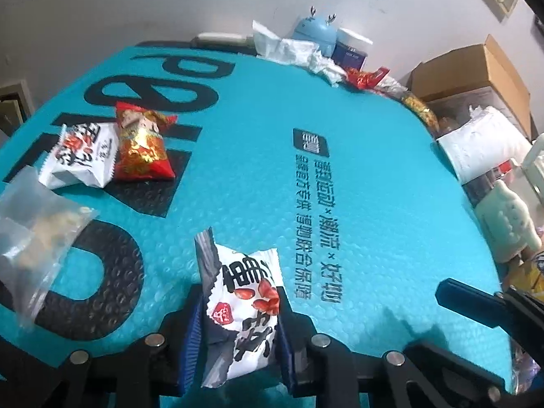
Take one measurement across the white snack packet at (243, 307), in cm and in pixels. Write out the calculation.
Real size ≈ 3.2 cm
Edge pixels: (202, 310), (279, 306)
Size in the image = √((279 - 202)² + (310 - 306)²) = 77 px
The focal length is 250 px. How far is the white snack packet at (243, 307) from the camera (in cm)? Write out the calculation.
Distance = focal length × real size / size in the image = 250 × 3.2 / 77 = 10.4 cm
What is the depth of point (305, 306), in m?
0.14
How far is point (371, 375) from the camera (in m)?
0.06
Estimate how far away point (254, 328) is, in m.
0.10
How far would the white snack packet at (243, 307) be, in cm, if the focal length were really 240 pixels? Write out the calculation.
Distance = focal length × real size / size in the image = 240 × 3.2 / 77 = 10.0 cm
